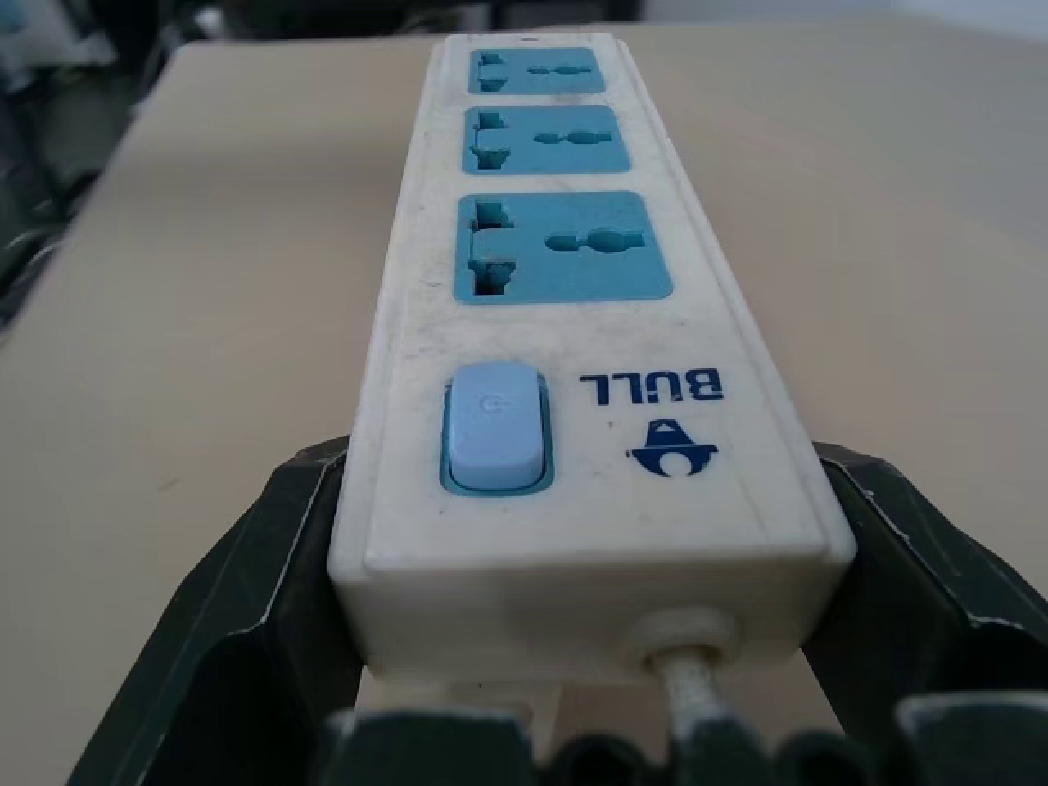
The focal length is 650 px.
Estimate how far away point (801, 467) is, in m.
0.070
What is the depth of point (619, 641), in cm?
7.2
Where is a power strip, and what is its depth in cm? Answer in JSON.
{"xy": [587, 492], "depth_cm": 6.9}
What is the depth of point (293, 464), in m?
0.078
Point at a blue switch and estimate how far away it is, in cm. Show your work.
Position in the image: (496, 446)
Edges: (446, 426), (542, 426)
Size in pixels = 542 - 446 = 96 px
Physical size ≈ 1.1 cm
Depth = focal length × physical size / size in pixels = 650 × 1.1 / 96 = 7.4 cm
